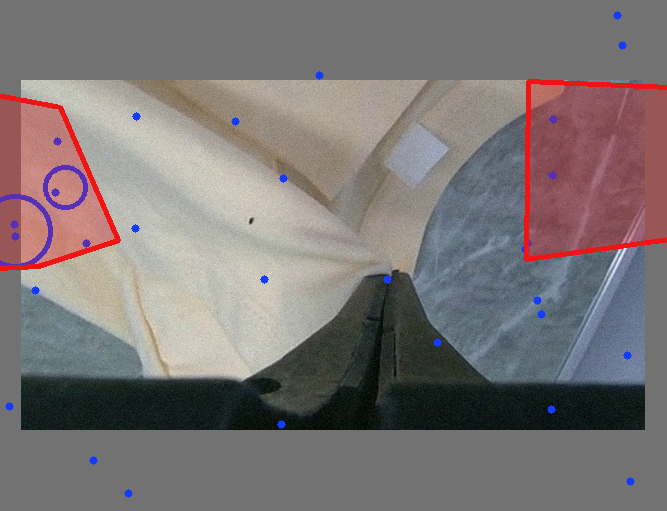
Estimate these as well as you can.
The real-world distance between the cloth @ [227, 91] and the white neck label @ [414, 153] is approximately 0.083 metres.
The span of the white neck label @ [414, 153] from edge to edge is 0.024 metres.
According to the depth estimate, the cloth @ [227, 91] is 0.229 metres from the camera.
